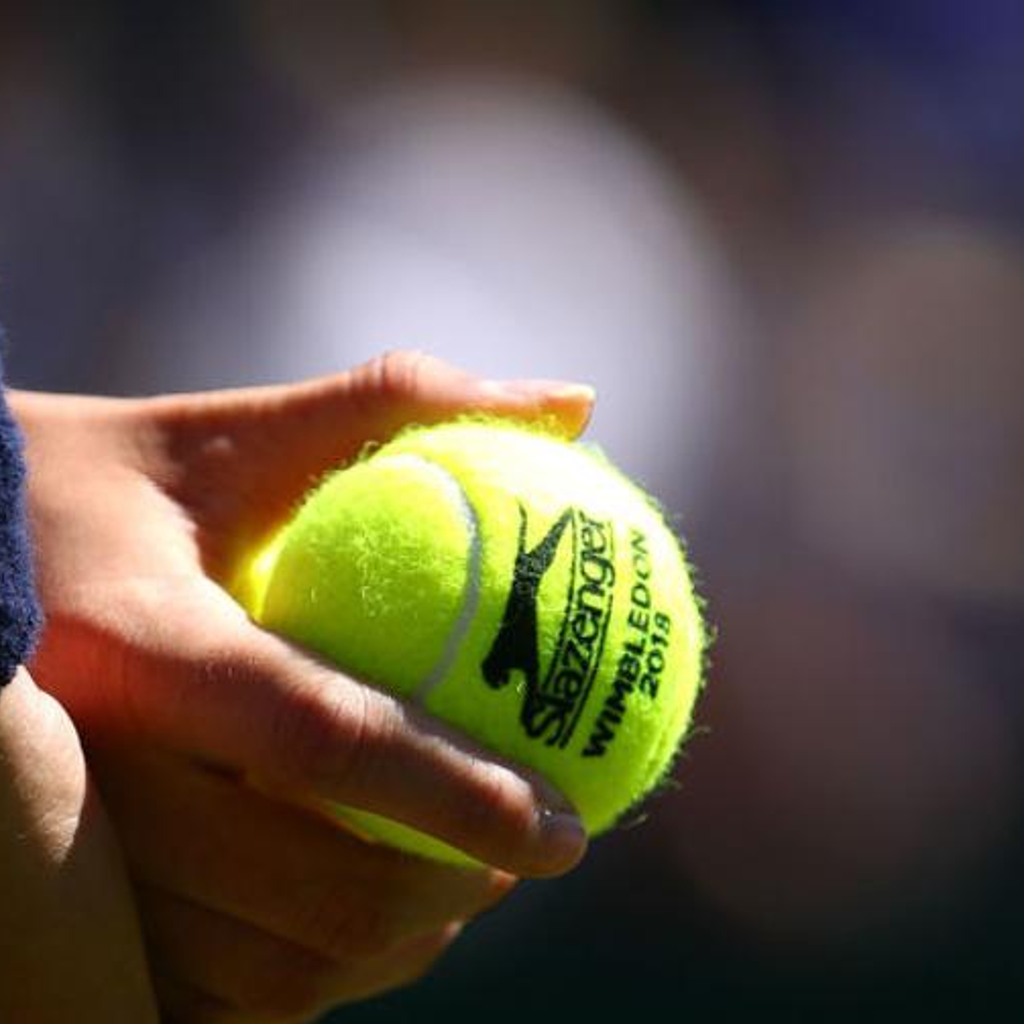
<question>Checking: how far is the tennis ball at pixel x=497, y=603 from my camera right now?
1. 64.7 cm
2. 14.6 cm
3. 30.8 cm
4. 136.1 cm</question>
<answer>1</answer>
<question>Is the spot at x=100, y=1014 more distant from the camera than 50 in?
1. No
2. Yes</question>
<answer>1</answer>
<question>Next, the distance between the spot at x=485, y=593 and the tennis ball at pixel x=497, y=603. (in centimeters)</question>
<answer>0.3 cm</answer>
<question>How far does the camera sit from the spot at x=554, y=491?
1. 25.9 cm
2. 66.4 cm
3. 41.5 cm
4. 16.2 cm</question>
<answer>2</answer>
